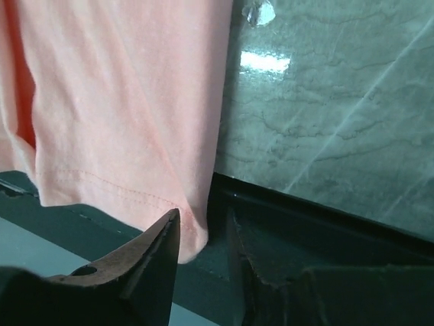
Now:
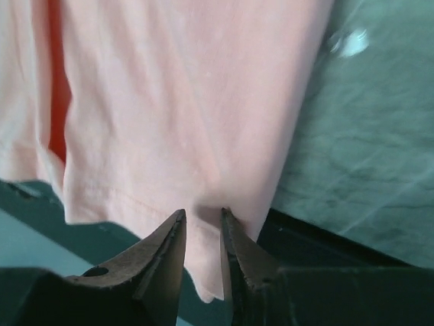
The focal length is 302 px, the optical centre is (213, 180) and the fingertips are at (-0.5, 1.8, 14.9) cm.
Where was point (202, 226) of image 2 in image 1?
[164, 198]
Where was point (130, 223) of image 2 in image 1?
[101, 202]
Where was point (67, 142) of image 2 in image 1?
[35, 129]
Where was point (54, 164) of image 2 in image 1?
[24, 150]
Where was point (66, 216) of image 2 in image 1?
[41, 200]
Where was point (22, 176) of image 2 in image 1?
[0, 168]
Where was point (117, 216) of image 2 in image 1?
[89, 198]
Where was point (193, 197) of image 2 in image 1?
[150, 170]
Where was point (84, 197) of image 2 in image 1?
[56, 180]
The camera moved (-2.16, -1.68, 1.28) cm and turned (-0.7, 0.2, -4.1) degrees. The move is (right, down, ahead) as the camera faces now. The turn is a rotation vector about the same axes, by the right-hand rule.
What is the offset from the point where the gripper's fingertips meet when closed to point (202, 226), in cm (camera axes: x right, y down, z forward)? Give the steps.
In image 1: (164, 198)
Lens distortion: small
Corrected for the turn = (164, 198) rotated by (0.7, -0.2, 4.1) degrees = (162, 191)
Disparity in x = 162 - 202 = -40 px
Pixels from centre = 162 - 213 = -51 px
Depth = (focal length * move right - pixels from centre * move ahead) / disparity = (302 * (-2.16) - (-51) * 1.28) / (-40) = (-652.32 - (-65.28)) / (-40) = -587.04 / (-40) = 14.7 cm
Right of the camera = (x - centre x) * depth / focal length = (202 - 213) * 14.7 / 302 = -0.5 cm
Down from the camera = (y - centre y) * depth / focal length = (226 - 180) * 14.7 / 302 = 2.2 cm
From the fingertips = (right, down, depth) - fingertips = (-0.5, 2.2, 14.7) - (-0.5, 1.8, 14.9) = (0.0, 0.4, -0.2) cm
Between the fingers? yes
